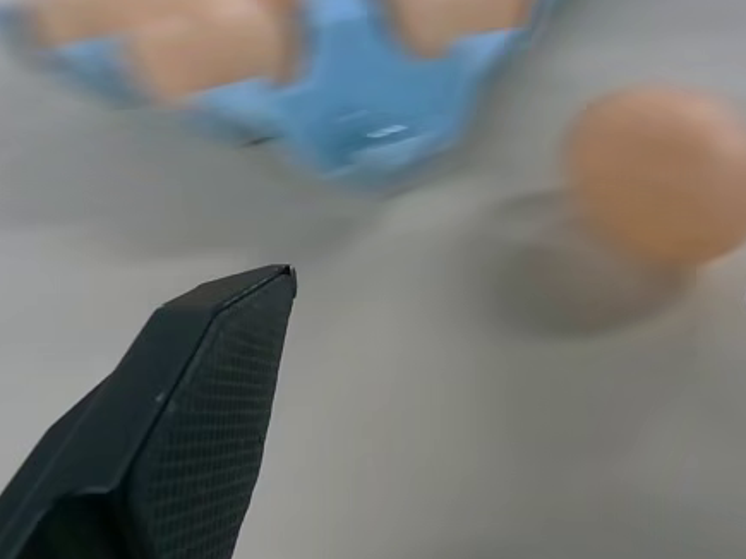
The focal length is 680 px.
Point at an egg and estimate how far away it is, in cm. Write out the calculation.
Pixel: (669, 170)
Endpoints: (668, 90), (668, 266)
Apparent span = 266 - 90 = 176 px
Real span ≈ 4.0 cm
Depth = focal length · real span / apparent span = 680 · 4.0 / 176 = 15.5 cm
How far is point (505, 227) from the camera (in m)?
0.173
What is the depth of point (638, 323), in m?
0.150
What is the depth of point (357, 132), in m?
0.181
